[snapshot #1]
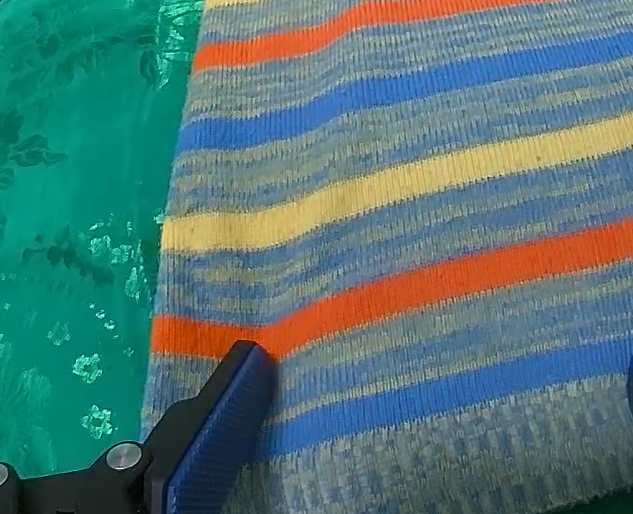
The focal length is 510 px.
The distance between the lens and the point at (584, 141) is 11 centimeters.
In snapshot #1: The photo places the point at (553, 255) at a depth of 10 centimeters.
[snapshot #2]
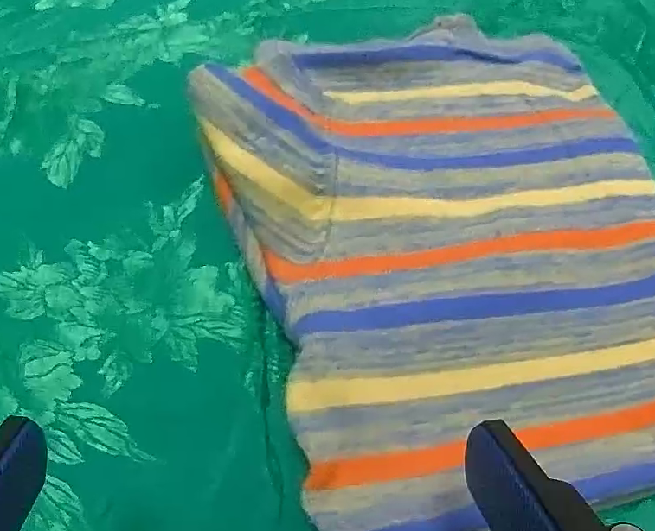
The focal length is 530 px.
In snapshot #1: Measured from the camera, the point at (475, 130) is 12 centimeters away.
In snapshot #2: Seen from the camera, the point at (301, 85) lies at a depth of 25 centimeters.
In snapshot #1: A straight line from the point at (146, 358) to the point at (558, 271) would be 10 centimeters long.
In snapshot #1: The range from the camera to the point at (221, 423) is 9 centimeters.
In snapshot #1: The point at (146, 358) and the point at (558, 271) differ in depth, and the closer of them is the point at (558, 271).
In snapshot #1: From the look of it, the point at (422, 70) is 13 centimeters from the camera.
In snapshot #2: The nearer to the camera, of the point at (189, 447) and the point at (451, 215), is the point at (189, 447).
